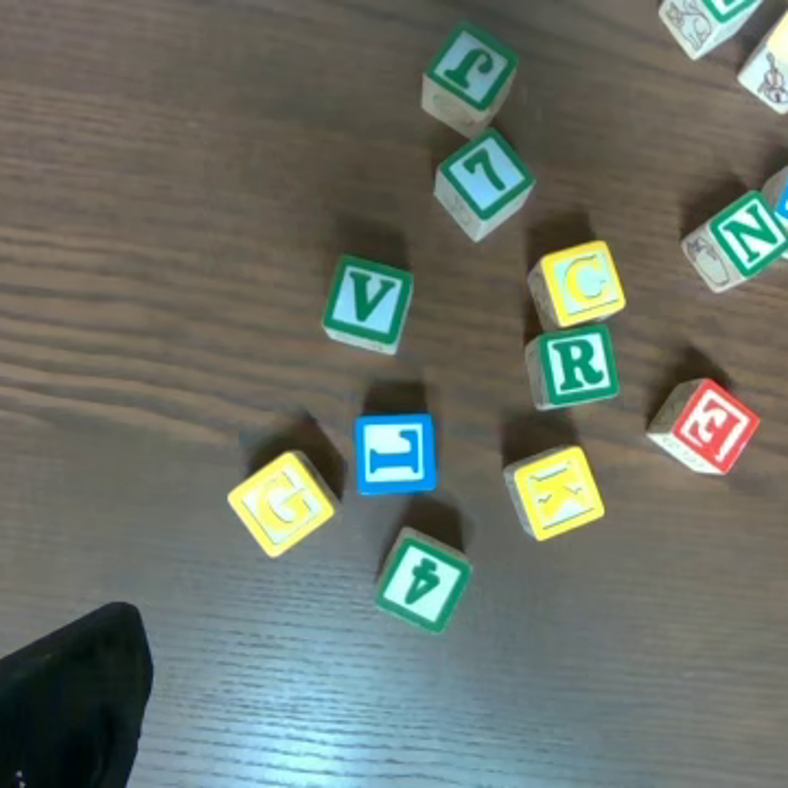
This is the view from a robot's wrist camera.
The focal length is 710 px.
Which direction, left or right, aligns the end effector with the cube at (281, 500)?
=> Left for the cube at (281, 500).
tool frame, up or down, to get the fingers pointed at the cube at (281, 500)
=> Move down.
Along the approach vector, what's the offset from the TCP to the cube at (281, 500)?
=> 6.1in in the pointing direction.
